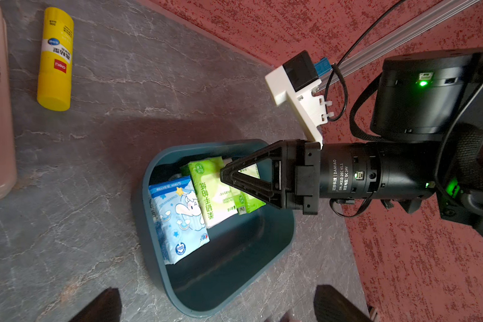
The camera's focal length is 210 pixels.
**Question:** If I'm looking through this camera, how far away is the blue cartoon pack at (178, 220)?
**Answer:** 201 mm

**Question:** State the lateral offset of the blue cartoon pack at (178, 220) with respect to the gripper tips.
**Answer:** Left 38 mm

